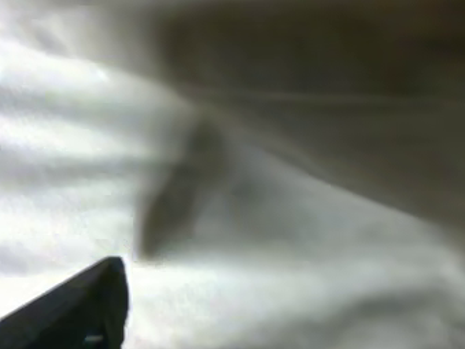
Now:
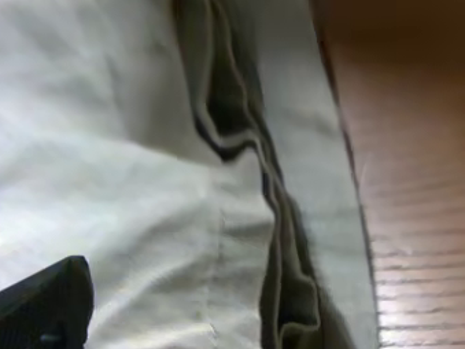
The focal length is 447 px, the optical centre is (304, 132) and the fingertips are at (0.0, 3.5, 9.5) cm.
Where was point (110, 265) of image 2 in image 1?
[294, 332]
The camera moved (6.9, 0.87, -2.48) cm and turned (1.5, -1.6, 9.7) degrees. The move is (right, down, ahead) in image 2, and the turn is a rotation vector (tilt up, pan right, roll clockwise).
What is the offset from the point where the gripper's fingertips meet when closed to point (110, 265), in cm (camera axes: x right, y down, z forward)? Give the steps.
In image 1: (294, 332)
Lens distortion: small
With the camera's turn undone = (294, 332) rotated by (-1.5, 1.6, -9.7) degrees = (342, 344)
Shift in x = 342 − 110 = 232 px
Pixels from centre = 342 − 304 = 38 px
Depth = (focal length × move right − pixels from centre × move ahead) / shift = (447 × 6.9 − 38 × (-2.48)) / 232 = (3084.3 − (-94.24)) / 232 = 3178.54 / 232 = 13.7 cm
Right of the camera = (x − centre x) × depth / focal length = (110 − 304) × 13.7 / 447 = -5.9 cm
Down from the camera = (y − centre y) × depth / focal length = (265 − 132) × 13.7 / 447 = 4.1 cm
Offset = (right, down, depth) − fingertips = (-5.9, 4.1, 13.7) − (0.0, 3.5, 9.5) = (-5.9, 0.6, 4.2) cm
Is that point where the fingertips would close? no
